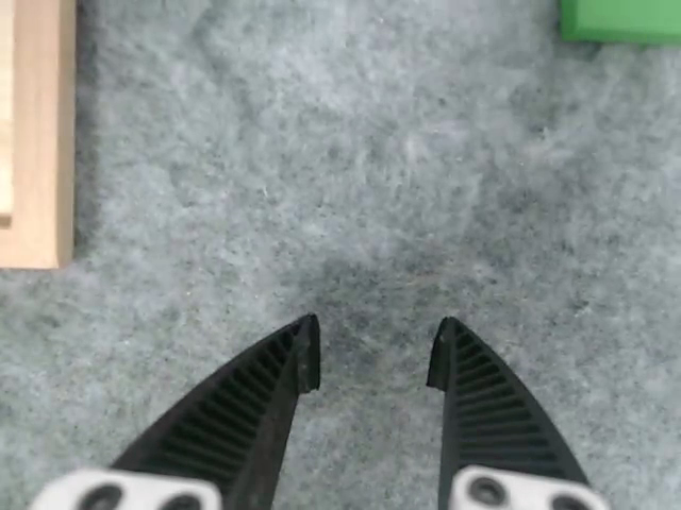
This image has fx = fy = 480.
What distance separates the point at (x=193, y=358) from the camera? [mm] 136 millimetres.
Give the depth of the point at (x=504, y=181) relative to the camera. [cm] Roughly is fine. 14 centimetres.
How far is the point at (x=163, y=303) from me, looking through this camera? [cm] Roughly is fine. 13 centimetres.
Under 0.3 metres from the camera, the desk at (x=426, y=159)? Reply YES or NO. YES.
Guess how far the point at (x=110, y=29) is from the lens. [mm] 128 millimetres.
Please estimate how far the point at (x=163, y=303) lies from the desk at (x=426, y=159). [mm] 84 millimetres.
